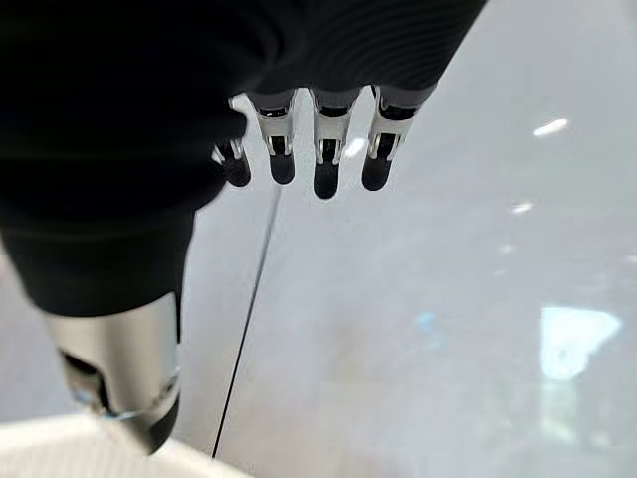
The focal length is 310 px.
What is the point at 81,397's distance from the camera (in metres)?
0.090

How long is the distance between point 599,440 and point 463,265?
28.9 centimetres

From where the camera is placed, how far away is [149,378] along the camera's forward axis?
0.093 meters

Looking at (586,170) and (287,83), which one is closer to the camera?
(287,83)

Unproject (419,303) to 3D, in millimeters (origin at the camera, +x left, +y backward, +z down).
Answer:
(-203, -542, 85)

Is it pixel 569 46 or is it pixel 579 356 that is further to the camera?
pixel 569 46

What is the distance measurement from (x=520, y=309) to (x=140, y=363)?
1.849 feet

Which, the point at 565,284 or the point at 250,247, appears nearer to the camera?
the point at 565,284

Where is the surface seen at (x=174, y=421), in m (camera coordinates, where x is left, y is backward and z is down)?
(0.044, -0.109, 0.058)

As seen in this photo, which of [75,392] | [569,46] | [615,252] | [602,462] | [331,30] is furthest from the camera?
[569,46]

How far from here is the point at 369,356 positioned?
1.769 ft

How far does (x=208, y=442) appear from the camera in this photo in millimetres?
574

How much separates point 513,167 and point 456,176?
3.73 inches

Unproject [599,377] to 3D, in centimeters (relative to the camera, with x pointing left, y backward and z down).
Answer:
(-41.5, -43.3, 17.3)

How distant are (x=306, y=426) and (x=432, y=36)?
57.1 centimetres

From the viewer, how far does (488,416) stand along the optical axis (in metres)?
0.457

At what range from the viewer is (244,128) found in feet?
0.219

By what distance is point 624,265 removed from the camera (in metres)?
0.469

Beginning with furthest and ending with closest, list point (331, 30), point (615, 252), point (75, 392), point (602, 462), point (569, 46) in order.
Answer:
point (569, 46) > point (615, 252) > point (602, 462) > point (75, 392) > point (331, 30)

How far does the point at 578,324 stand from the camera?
0.463m

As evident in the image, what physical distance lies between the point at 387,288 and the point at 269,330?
241 mm

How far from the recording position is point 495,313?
502 mm

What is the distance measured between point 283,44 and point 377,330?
537 mm
